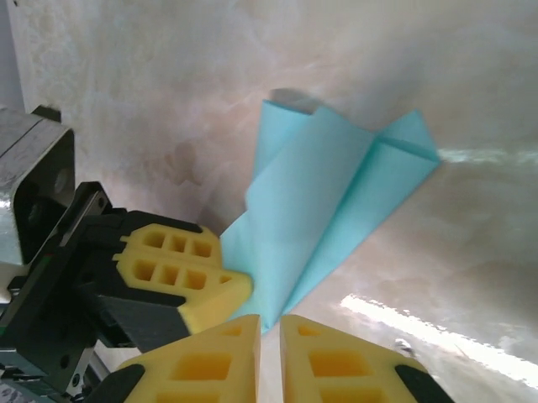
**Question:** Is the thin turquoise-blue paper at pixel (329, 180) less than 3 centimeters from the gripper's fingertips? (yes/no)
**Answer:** No

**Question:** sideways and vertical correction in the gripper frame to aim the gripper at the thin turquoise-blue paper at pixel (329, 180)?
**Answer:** 2.1 centimeters to the right and 3.0 centimeters up

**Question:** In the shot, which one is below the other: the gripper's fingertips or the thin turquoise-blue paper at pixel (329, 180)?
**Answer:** The gripper's fingertips

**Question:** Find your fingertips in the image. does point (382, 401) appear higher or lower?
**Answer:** Lower

